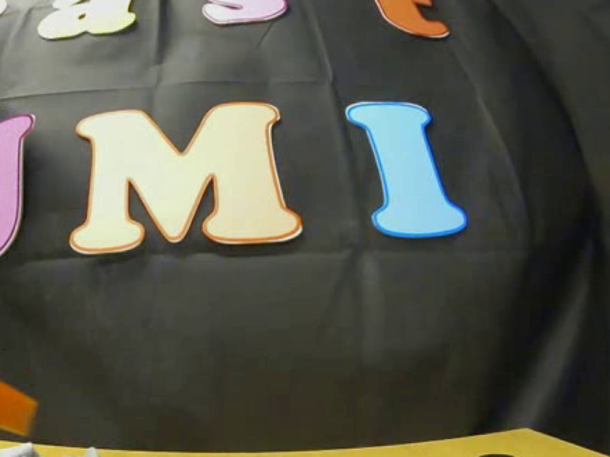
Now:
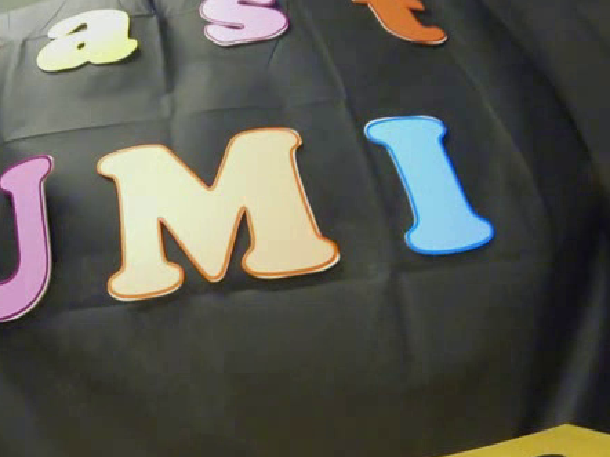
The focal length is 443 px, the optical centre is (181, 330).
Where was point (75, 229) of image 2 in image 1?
[49, 186]
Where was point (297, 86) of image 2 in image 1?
[284, 65]
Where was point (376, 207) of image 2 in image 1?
[346, 186]
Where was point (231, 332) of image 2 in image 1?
[185, 292]
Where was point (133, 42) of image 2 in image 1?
[131, 15]
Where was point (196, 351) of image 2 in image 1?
[148, 309]
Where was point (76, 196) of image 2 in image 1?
[54, 154]
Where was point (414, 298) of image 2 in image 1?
[375, 278]
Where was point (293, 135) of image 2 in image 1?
[272, 111]
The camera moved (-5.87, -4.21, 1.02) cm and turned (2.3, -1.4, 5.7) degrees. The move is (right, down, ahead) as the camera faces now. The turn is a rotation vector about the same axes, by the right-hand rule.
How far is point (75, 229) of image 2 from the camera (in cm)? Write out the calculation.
In image 1: (49, 186)
Lens distortion: too large to triangulate
Estimated depth ~ 71.8 cm
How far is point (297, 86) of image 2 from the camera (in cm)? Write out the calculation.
In image 1: (284, 65)
Lens distortion: too large to triangulate
Estimated depth ~ 69.4 cm
